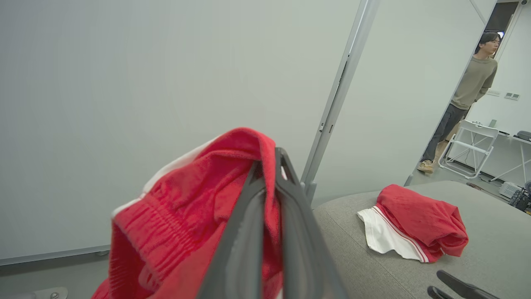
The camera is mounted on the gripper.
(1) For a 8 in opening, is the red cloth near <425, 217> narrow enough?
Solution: Yes
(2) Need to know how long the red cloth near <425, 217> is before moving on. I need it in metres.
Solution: It measures roughly 0.217 m.
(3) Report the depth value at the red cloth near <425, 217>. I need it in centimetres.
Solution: It's about 42.0 cm away.
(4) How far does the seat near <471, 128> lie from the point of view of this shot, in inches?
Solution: Roughly 106.3 in.
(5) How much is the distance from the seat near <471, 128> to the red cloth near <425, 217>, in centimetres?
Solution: It comes to 340.1 cm.
